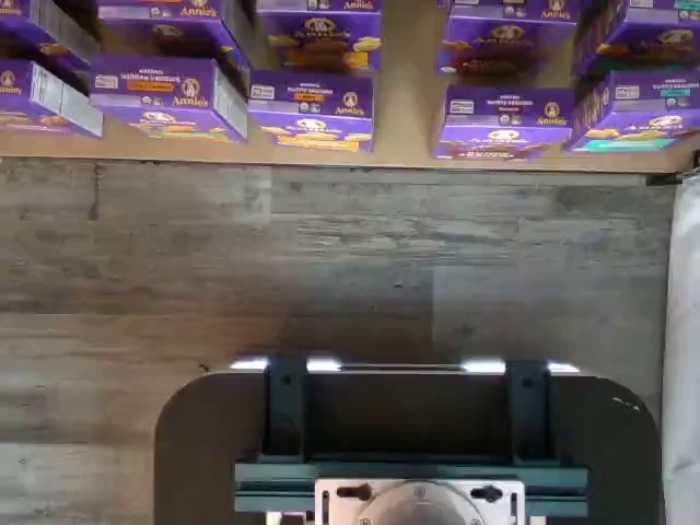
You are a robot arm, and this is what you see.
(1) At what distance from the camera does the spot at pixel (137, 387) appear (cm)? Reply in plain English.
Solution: The range from the camera to the spot at pixel (137, 387) is 102.4 centimetres.
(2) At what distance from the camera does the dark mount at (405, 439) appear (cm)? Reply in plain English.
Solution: The range from the camera to the dark mount at (405, 439) is 67.3 centimetres.
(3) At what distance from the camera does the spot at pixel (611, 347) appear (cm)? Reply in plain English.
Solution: The range from the camera to the spot at pixel (611, 347) is 99.4 centimetres.
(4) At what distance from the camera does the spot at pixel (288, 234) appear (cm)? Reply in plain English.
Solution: The range from the camera to the spot at pixel (288, 234) is 101.1 centimetres.
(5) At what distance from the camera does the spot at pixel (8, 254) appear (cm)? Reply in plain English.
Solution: The range from the camera to the spot at pixel (8, 254) is 103.2 centimetres.
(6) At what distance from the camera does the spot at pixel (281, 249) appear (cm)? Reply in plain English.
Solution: The range from the camera to the spot at pixel (281, 249) is 101.2 centimetres.
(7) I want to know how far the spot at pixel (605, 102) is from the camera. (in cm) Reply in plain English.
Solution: From where the picture was taken, the spot at pixel (605, 102) is about 74.4 centimetres away.
